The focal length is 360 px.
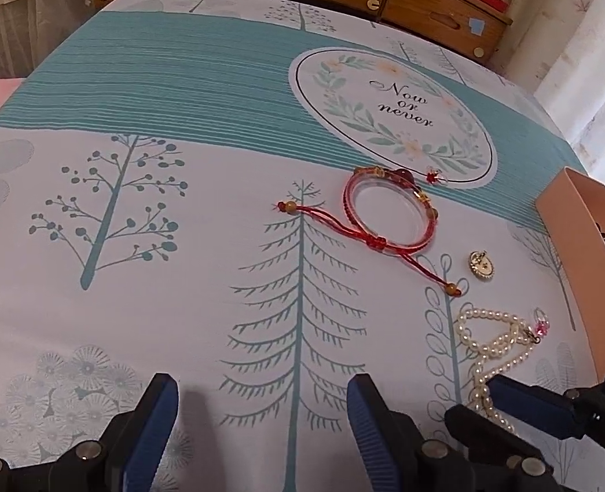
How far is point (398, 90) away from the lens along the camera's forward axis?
1.037 ft

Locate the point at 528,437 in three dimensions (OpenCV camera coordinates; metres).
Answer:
(0.135, 0.104, 0.153)

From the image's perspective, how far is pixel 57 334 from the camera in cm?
12.5

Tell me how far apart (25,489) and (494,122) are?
46.2 cm

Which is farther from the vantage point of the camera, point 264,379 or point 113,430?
point 264,379

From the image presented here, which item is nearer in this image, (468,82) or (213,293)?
(213,293)

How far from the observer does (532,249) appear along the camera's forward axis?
240mm

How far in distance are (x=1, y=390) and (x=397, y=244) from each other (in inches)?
8.25

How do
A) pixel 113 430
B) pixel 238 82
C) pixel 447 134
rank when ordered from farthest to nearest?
pixel 447 134, pixel 238 82, pixel 113 430

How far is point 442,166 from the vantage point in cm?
25.9

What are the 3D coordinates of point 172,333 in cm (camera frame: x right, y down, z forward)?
(-5.5, 3.7, 14.1)

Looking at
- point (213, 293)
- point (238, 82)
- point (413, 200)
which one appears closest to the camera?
point (213, 293)

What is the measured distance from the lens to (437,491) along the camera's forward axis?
6.0 centimetres

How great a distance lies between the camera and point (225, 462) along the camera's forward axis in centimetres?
11.7

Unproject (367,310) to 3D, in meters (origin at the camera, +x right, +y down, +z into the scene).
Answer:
(0.032, 0.031, 0.171)

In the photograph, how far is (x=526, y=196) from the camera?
0.925 feet

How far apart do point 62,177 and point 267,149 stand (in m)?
0.126

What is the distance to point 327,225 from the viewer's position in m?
0.194

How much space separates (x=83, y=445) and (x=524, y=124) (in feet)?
1.724

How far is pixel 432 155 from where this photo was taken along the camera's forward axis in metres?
0.265

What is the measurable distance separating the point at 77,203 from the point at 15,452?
0.427 ft

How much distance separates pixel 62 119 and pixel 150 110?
0.066 meters

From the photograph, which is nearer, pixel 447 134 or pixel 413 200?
pixel 413 200
